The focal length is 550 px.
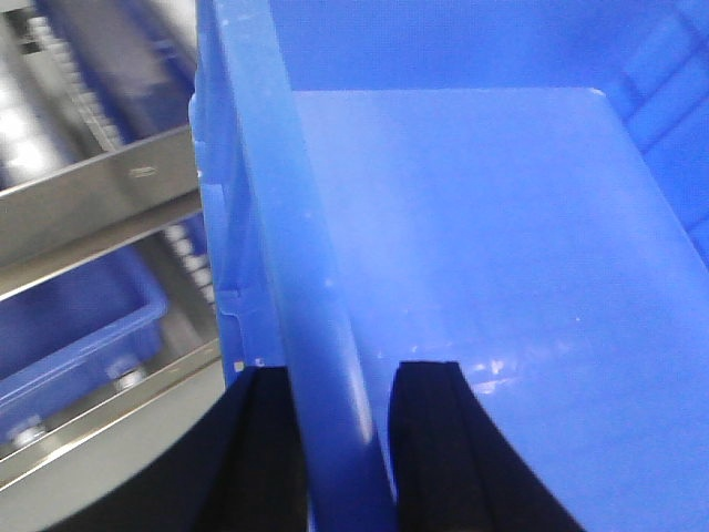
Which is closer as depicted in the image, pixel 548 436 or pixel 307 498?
pixel 307 498

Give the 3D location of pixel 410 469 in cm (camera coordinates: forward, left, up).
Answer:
(8.2, -1.0, -3.4)

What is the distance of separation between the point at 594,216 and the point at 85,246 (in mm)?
364

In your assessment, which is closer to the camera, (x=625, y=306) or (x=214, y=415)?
(x=214, y=415)

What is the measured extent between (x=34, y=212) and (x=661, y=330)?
386 mm

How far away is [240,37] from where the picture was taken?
12.0 cm

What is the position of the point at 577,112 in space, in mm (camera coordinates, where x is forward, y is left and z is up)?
(393, -169, 93)

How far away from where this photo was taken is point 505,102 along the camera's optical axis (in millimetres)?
381

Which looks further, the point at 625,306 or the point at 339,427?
the point at 625,306

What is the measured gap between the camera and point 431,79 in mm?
362

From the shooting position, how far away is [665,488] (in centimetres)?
28.4

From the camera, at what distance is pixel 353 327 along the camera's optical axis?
11.95 inches

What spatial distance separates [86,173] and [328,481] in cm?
30.5

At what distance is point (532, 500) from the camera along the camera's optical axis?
7.4cm

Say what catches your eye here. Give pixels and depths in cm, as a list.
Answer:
- medium-blue plastic bin (465, 222): 33.4 cm

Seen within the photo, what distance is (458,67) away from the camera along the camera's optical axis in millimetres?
358

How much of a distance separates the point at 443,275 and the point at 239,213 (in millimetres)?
177

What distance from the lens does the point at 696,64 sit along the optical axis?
346 mm
